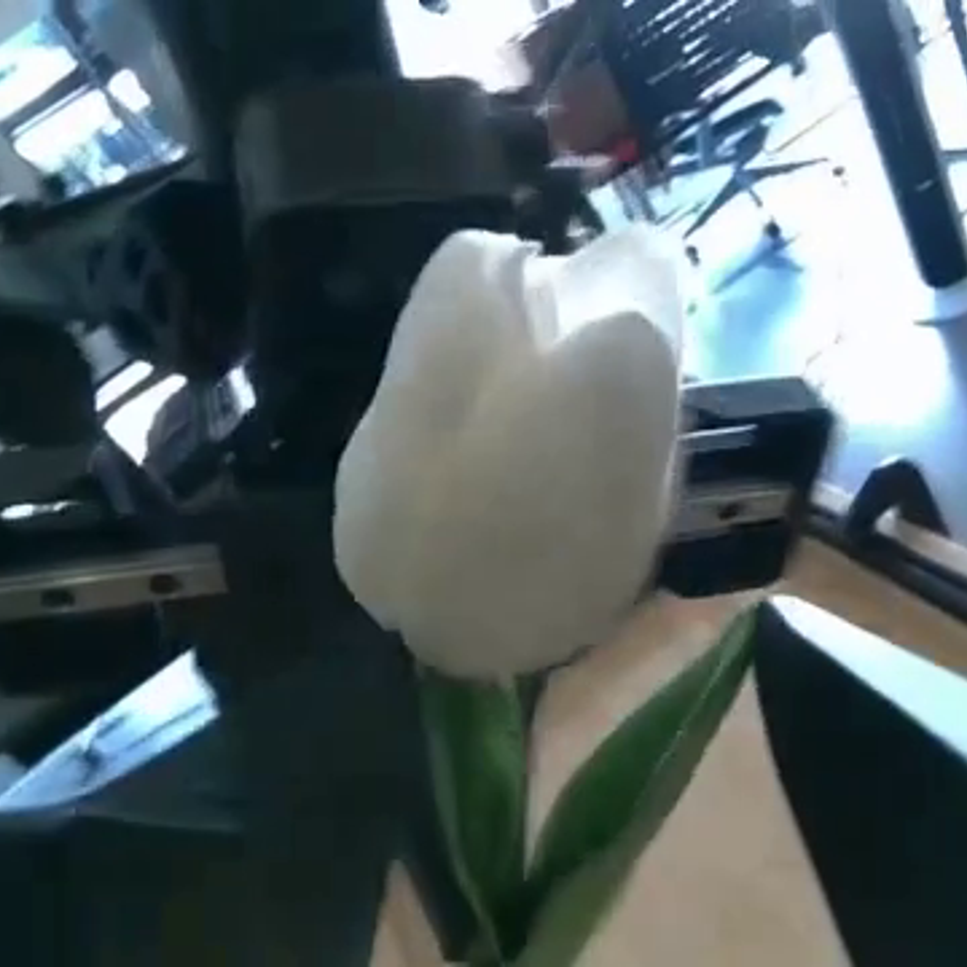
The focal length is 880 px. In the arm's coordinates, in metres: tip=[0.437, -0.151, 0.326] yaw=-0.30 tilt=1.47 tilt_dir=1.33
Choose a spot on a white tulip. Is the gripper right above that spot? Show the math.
White tulip: pixel (509, 474)
Going straight down, the gripper lands at: (607, 633)
Gap right in the image ≈ 0.000 m
Gap up in the image ≈ -0.001 m
Image right, in the arm's axes = (cos(yaw), sin(yaw)) = (cos(-0.30), sin(-0.30)) = (0.955, -0.296)
Image up, in the arm's axes = (-sin(yaw), cos(yaw)) = (0.296, 0.955)
Move = gap right × image right + gap up × image up = 0.000 × (0.955, -0.296) + (-0.001) × (0.296, 0.955) = (0.000, -0.001) m
New position = tip + move = (0.437, -0.151) + (0.000, -0.001) = (0.437, -0.152) m
Distance to move = √(0.000² + (-0.001)²) = 0.001 m
Lined up (within 0.02 m)? 0.001 < 0.02, so yes
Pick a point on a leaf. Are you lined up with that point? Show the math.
Leaf: pixel (471, 715)
Going straight down, the gripper lands at: (607, 633)
Gap right in the image ≈ -0.022 m
Gap up in the image ≈ 0.001 m
Image right, in the arm's axes = (cos(yaw), sin(yaw)) = (cos(-0.30), sin(-0.30)) = (0.955, -0.296)
Image up, in the arm's axes = (-sin(yaw), cos(yaw)) = (0.296, 0.955)
Move = gap right × image right + gap up × image up = -0.022 × (0.955, -0.296) + 0.001 × (0.296, 0.955) = (-0.021, 0.007) m
New position = tip + move = (0.437, -0.151) + (-0.021, 0.007) = (0.416, -0.144) m
Distance to move = √((-0.021)² + 0.007²) = 0.022 m
Lined up (within 0.02 m)? 0.022 ≥ 0.02, so no
